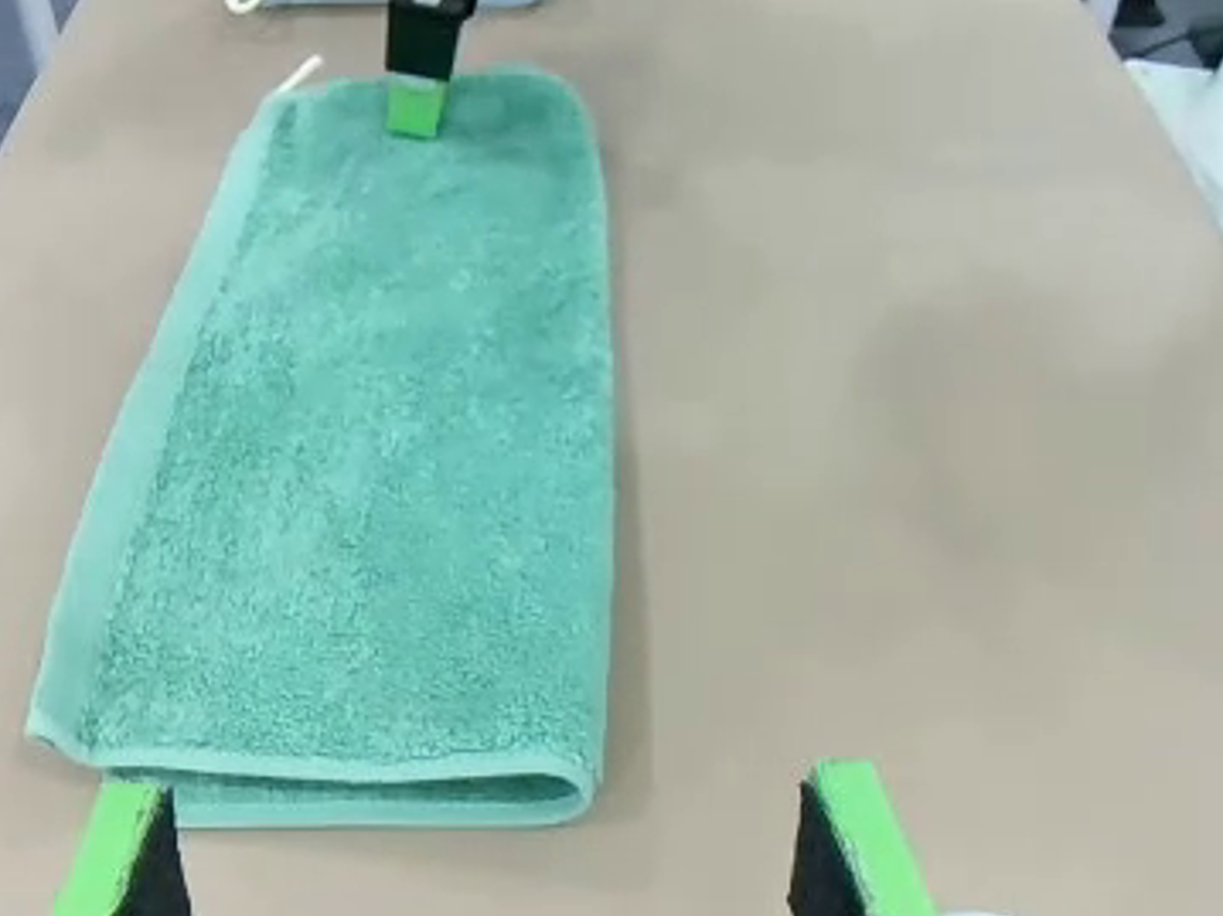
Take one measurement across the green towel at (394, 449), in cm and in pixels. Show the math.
Physical size ≈ 18.2 cm
Opposite edges: (107, 449), (611, 449)
Size in pixels = 611 - 107 = 504 px
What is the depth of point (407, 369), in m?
0.462
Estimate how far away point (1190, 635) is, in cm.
38.1
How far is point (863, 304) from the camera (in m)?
0.484
